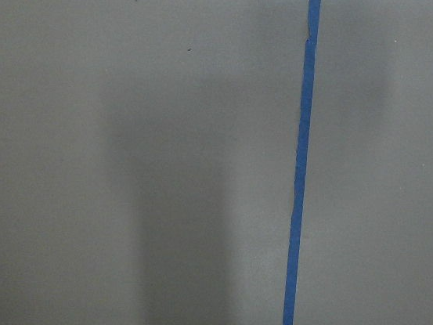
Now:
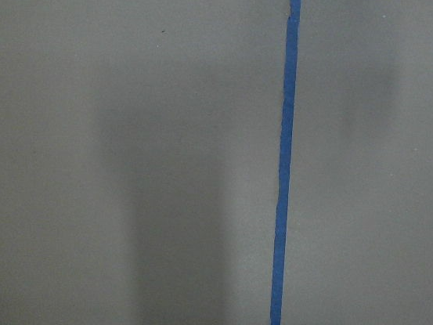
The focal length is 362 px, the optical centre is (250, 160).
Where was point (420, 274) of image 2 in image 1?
[426, 282]
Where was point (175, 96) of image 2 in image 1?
[197, 110]
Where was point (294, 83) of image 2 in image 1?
[310, 100]
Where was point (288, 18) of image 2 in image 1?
[306, 40]
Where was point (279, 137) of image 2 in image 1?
[295, 150]
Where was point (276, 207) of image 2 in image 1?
[290, 217]
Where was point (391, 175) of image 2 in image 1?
[400, 188]
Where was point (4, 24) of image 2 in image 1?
[36, 38]
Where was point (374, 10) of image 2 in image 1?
[386, 35]
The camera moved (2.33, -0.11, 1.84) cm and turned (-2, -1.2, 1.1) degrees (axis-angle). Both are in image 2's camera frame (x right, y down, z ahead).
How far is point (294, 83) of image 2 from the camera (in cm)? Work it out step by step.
Same point in image 1: (310, 100)
Lens distortion: small
Corrected for the turn = (310, 100) rotated by (2, 1.2, -1.1) degrees = (317, 85)
Disparity in x = 317 - 294 = 23 px
Pixels from centre = 317 - 250 = 67 px
Depth = (focal length × move right - pixels from centre × move ahead) / disparity = (362 × 2.33 - 67 × 1.84) / 23 = (843.46 - 123.28) / 23 = 720.18 / 23 = 31.3 cm
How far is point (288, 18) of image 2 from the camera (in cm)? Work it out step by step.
Same point in image 1: (306, 40)
Lens distortion: small
Corrected for the turn = (306, 40) rotated by (2, 1.2, -1.1) degrees = (312, 24)
Disparity in x = 312 - 288 = 24 px
Pixels from centre = 312 - 250 = 62 px
Depth = (focal length × move right - pixels from centre × move ahead) / disparity = (362 × 2.33 - 62 × 1.84) / 24 = (843.46 - 114.08) / 24 = 729.38 / 24 = 30.4 cm
